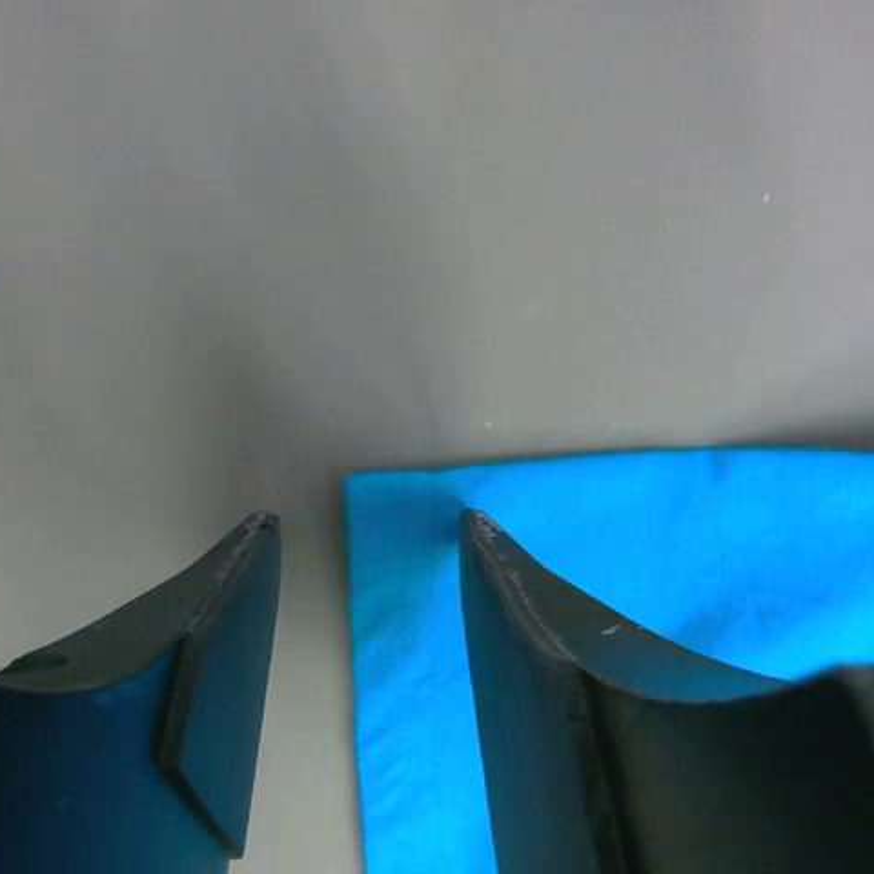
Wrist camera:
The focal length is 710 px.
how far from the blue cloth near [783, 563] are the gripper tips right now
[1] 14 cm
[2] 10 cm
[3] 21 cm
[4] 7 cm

2

